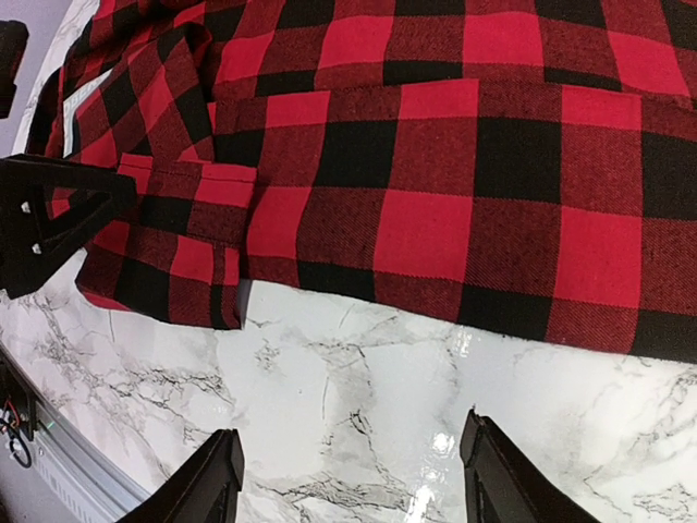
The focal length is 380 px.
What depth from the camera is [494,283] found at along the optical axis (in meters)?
0.14

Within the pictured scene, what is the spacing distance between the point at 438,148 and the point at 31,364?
0.46 metres

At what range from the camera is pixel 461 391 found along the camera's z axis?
0.16 m

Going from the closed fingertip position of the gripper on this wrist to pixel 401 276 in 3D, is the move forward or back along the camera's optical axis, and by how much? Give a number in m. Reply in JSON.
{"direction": "forward", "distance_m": 0.065}

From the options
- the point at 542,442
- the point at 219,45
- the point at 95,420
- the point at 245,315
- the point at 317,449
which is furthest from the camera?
the point at 95,420

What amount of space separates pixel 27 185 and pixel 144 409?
0.17 metres

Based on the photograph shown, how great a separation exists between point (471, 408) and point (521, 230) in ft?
0.27

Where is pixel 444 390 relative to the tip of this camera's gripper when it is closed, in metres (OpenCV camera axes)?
(0.046, 0.008, 0.065)

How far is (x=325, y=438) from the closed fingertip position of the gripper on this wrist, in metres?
0.09

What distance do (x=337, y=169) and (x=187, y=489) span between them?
0.15 metres

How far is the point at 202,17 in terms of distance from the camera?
9.78 inches

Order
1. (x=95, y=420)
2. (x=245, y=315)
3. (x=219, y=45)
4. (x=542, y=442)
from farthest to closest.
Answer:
(x=95, y=420) → (x=219, y=45) → (x=245, y=315) → (x=542, y=442)

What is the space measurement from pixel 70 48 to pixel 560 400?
53.0 centimetres

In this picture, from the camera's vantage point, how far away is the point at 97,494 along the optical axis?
25.4cm

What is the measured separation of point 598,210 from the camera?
0.433ft

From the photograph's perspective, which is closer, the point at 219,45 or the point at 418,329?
the point at 418,329

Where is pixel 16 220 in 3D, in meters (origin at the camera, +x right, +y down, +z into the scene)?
(-0.152, -0.018, 0.130)

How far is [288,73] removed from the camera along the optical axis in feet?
0.66

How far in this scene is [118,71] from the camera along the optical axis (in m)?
0.25

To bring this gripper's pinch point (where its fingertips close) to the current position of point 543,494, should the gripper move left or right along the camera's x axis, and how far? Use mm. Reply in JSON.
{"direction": "right", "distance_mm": 40}

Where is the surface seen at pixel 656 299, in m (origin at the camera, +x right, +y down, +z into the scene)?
(0.129, 0.017, 0.115)

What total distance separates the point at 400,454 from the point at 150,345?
0.580ft

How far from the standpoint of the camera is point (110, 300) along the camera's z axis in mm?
205

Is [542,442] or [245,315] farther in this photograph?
[245,315]

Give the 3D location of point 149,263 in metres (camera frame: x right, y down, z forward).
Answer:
(-0.112, 0.003, 0.202)

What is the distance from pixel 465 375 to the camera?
0.511ft

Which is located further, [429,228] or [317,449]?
[317,449]
